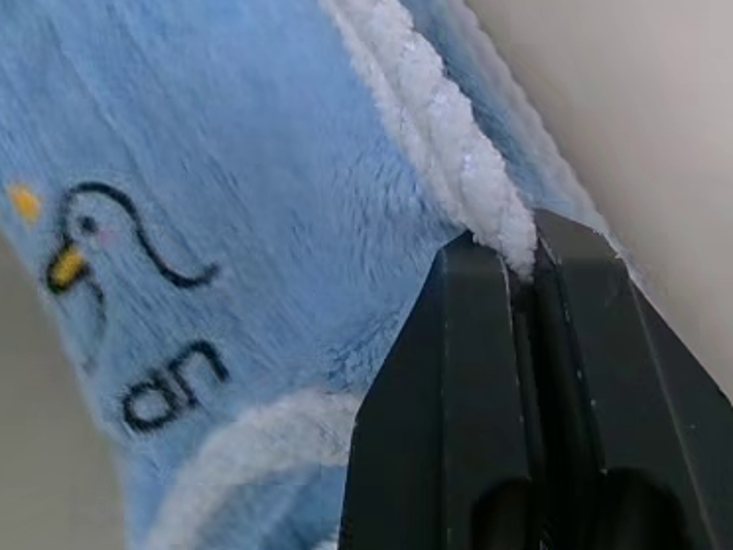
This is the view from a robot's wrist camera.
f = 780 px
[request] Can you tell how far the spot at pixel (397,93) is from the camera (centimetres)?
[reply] 9.1 centimetres
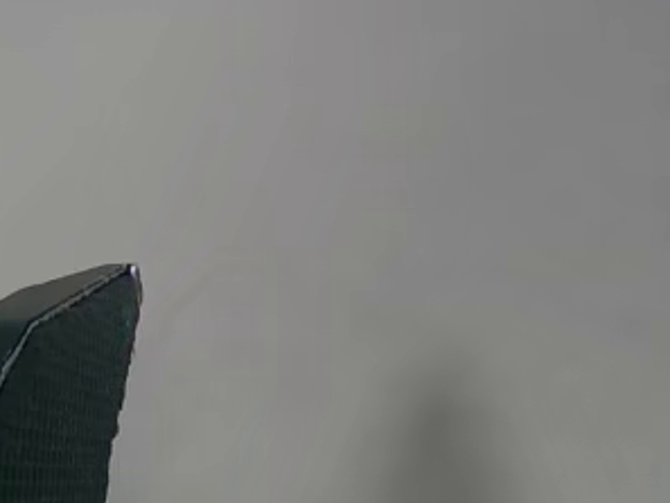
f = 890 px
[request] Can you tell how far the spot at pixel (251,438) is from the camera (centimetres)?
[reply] 15.5 centimetres
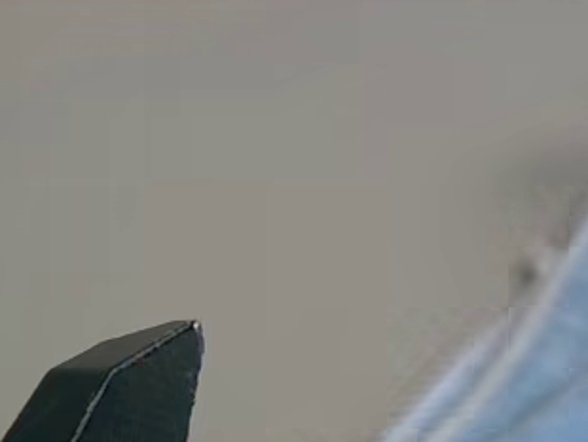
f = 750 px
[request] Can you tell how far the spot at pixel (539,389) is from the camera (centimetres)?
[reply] 22.4 centimetres
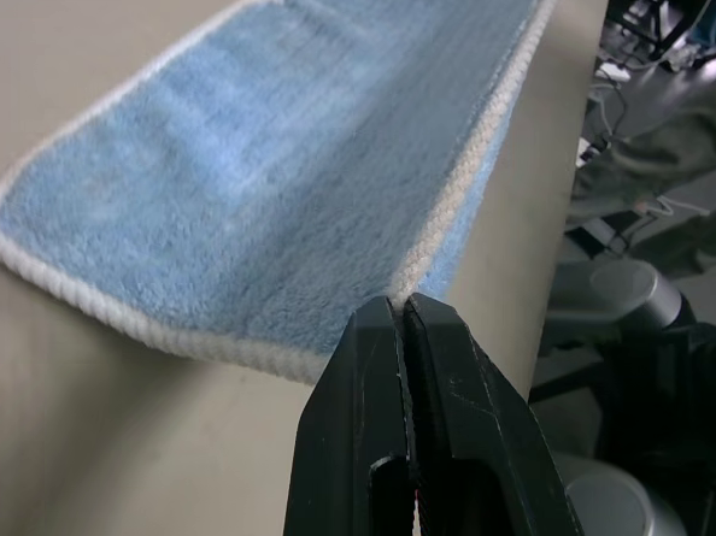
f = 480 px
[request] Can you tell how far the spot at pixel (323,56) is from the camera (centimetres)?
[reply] 25.1 centimetres
